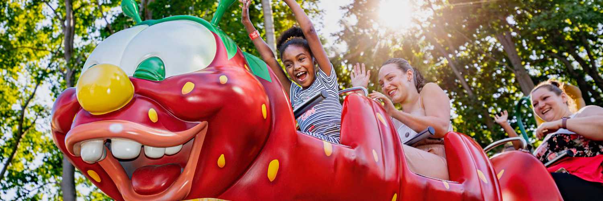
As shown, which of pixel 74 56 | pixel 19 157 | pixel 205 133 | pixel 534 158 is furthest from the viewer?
pixel 19 157

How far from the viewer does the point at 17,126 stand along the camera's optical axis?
15.5 metres

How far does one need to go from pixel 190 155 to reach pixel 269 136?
30 cm

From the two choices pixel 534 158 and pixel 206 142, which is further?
pixel 534 158

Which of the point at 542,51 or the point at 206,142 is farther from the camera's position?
the point at 542,51

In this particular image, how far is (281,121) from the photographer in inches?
79.3

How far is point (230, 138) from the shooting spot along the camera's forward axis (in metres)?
1.86

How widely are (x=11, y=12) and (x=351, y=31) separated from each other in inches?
343

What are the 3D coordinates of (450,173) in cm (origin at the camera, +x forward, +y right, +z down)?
(254, 70, 34)

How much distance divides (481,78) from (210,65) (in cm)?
1199

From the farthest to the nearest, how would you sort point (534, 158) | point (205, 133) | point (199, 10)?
point (199, 10) → point (534, 158) → point (205, 133)

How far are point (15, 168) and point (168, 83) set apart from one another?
15.5m

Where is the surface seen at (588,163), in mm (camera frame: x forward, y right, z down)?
(3119, 1650, 361)

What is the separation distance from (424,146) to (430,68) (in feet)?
30.2

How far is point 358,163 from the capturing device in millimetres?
2105

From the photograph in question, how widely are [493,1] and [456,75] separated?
229 cm

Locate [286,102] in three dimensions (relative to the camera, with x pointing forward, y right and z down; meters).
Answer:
(2.09, -0.06, 0.01)

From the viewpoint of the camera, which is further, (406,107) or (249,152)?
(406,107)

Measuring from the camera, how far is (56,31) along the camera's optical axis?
1514cm

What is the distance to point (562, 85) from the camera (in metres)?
4.00

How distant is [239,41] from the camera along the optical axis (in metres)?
9.01

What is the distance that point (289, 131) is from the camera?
6.60 ft

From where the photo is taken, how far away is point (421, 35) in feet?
38.8
